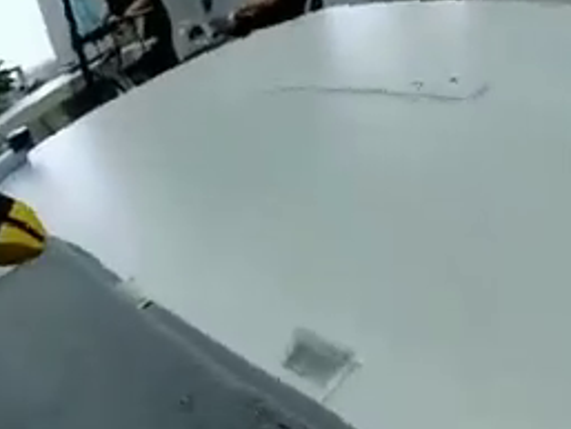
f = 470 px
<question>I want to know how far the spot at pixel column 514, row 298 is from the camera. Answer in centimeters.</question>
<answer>17.0cm</answer>
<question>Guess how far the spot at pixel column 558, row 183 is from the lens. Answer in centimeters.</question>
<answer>23.0cm</answer>
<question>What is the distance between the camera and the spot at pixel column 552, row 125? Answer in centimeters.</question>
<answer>29.3cm</answer>
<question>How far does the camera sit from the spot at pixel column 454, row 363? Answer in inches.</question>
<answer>6.0in</answer>
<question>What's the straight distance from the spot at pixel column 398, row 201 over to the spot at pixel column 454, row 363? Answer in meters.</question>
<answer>0.120m</answer>
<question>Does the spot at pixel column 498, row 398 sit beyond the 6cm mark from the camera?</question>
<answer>Yes</answer>
